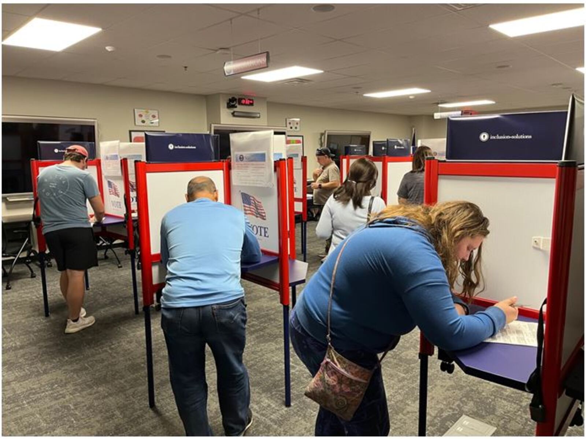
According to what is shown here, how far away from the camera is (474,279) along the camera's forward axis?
5.44 feet

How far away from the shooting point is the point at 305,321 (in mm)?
1397

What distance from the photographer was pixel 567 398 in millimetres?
1247

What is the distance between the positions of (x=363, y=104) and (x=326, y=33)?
5758 mm

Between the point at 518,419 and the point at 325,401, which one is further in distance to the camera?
the point at 518,419

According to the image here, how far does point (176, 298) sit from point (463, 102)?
914 centimetres

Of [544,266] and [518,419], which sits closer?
[544,266]

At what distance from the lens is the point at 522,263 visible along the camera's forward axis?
5.13 ft

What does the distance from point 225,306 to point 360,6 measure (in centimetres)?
254

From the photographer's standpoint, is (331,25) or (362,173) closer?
(362,173)

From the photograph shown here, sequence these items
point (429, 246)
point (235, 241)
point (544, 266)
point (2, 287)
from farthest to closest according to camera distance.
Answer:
point (2, 287)
point (235, 241)
point (544, 266)
point (429, 246)

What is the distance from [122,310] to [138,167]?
195cm

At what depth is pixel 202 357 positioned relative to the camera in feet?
6.30

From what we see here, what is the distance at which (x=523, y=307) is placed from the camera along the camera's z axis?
156 centimetres

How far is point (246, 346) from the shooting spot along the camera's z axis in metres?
3.10

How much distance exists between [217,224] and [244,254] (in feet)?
1.03

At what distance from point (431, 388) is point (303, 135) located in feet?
25.0

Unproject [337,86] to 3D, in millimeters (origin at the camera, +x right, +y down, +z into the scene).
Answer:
(706, -2106, 7023)

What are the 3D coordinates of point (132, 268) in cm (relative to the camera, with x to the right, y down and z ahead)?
(-136, 41, 376)

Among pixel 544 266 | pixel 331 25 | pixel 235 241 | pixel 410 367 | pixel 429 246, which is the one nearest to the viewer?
pixel 429 246

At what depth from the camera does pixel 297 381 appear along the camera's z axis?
2.62 meters

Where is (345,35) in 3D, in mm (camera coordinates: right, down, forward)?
(481, -1685, 4055)

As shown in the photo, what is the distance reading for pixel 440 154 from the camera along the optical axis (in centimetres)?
481
